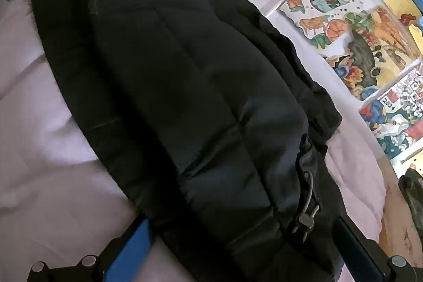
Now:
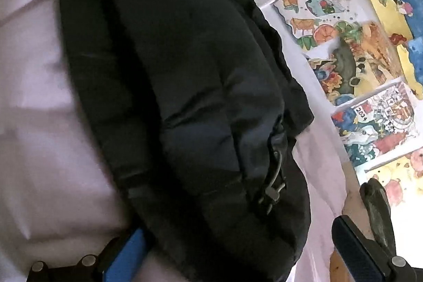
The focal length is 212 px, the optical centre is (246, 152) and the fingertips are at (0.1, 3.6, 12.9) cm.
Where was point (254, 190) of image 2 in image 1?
[288, 221]
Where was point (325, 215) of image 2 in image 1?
[365, 217]
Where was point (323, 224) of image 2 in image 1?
[364, 227]
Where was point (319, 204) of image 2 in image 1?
[358, 208]
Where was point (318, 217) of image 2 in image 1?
[358, 221]
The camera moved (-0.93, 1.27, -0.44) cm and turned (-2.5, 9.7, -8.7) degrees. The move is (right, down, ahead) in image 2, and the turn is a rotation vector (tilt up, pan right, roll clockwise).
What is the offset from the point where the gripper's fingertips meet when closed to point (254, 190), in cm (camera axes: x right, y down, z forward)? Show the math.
Match in image 1: (288, 221)
Lens distortion: too large to triangulate
Estimated depth ~ 12.4 cm
Right of the camera = (x - centre x) * depth / focal length = (254 - 246) * 12.4 / 212 = 0.5 cm
Down from the camera = (y - centre y) * depth / focal length = (190 - 152) * 12.4 / 212 = 2.2 cm
From the fingertips = (right, down, depth) - fingertips = (0.5, 2.2, 12.4) - (0.1, 3.6, 12.9) = (0.4, -1.4, -0.5) cm
Between the fingers? maybe
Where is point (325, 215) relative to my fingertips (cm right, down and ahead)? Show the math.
Match in image 1: (365, 217)
Lens distortion: too large to triangulate
Estimated depth ~ 32.4 cm
Right of the camera ~ 13.0 cm
Down from the camera ~ 10.4 cm
From the fingertips = (right, down, depth) - fingertips = (13.0, 10.4, 32.4) - (0.1, 3.6, 12.9) = (12.9, 6.8, 19.5) cm
Between the fingers? no
